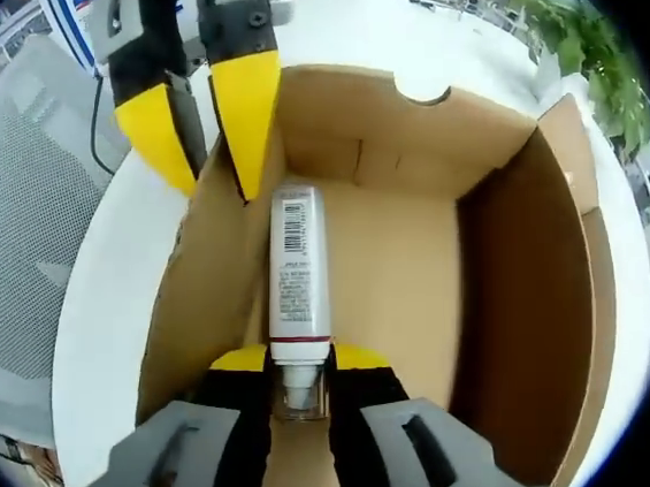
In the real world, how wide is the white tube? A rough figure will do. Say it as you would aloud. Twenty-seven millimetres.
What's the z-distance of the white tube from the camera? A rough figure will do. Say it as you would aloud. One hundred two millimetres.
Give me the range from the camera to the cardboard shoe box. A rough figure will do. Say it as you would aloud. One hundred thirty-four millimetres.
